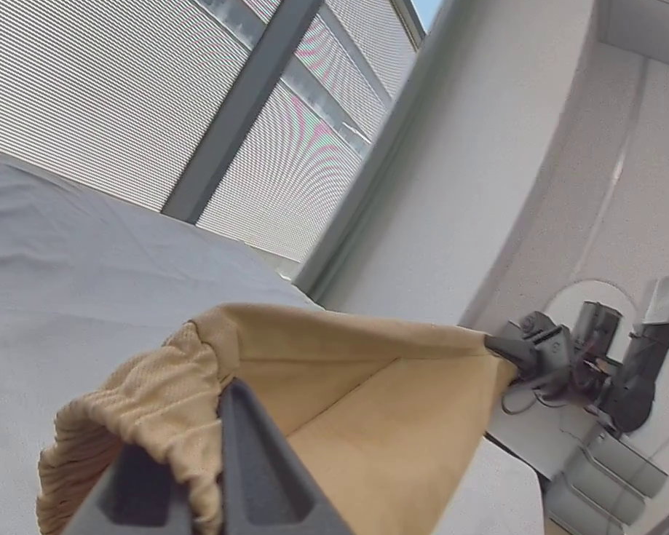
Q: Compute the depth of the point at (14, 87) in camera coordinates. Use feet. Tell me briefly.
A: 2.3 ft, roughly.
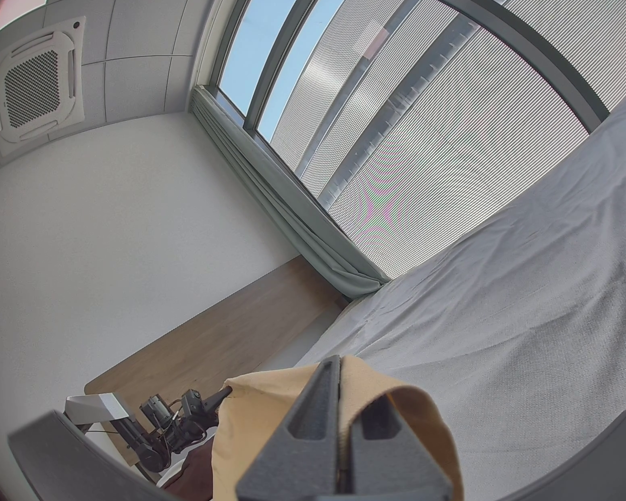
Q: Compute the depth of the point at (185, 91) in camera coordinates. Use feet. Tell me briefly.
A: 5.5 ft, roughly.
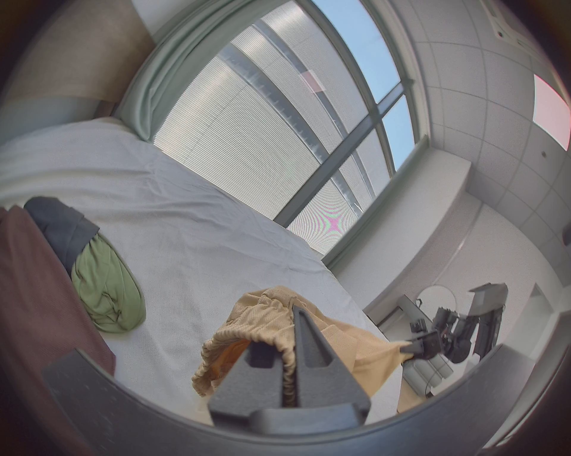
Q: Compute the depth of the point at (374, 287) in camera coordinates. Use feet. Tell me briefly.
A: 5.7 ft, roughly.
